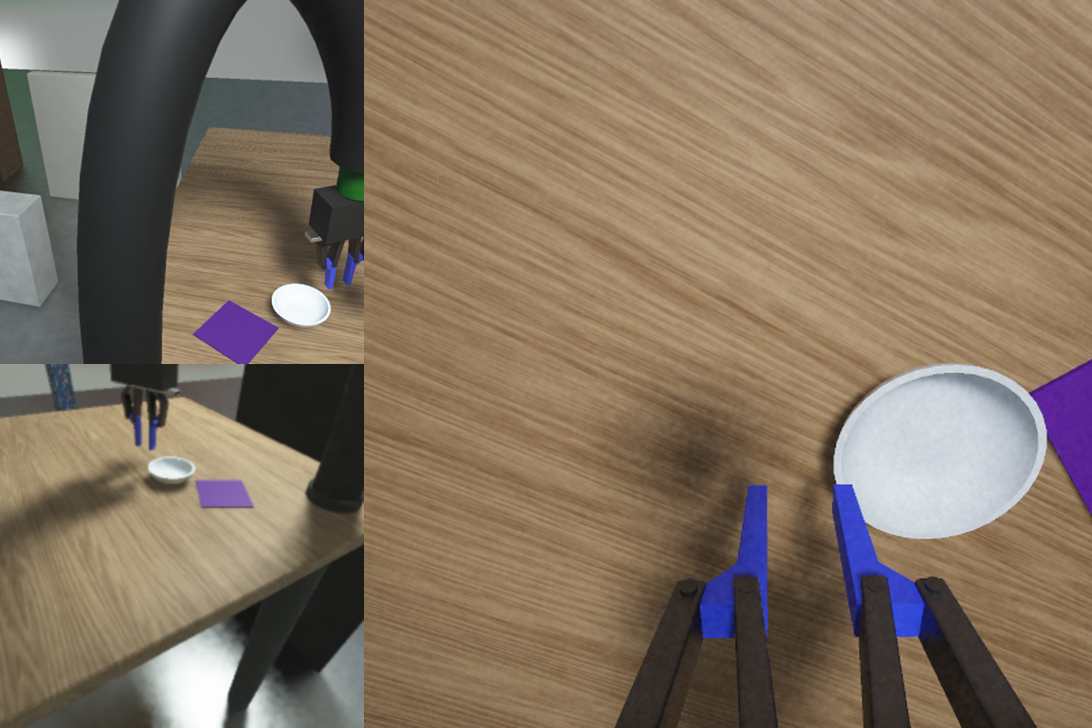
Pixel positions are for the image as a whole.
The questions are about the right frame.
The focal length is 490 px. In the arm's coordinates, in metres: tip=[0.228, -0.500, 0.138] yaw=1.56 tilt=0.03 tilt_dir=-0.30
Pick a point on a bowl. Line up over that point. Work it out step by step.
Bowl: pixel (941, 449)
Where the gripper would land: (794, 430)
Offset right in the image ≈ 0.062 m
Offset up in the image ≈ -0.007 m
Image right, in the arm's axes = (cos(yaw), sin(yaw)) = (cos(1.56), sin(1.56)) = (0.011, 1.000)
Image up, in the arm's axes = (-sin(yaw), cos(yaw)) = (-1.000, 0.011)
Move = offset right * image right + offset up * image up = 0.062 * (0.011, 1.000) + (-0.007) * (-1.000, 0.011) = (0.008, 0.062) m
New position = tip + move = (0.228, -0.500) + (0.008, 0.062) = (0.236, -0.438) m
Distance to move = sqrt(0.008^2 + 0.062^2) = 0.063 m
Lined up to begin with (within 0.02 m)? 0.063 >= 0.02, so no
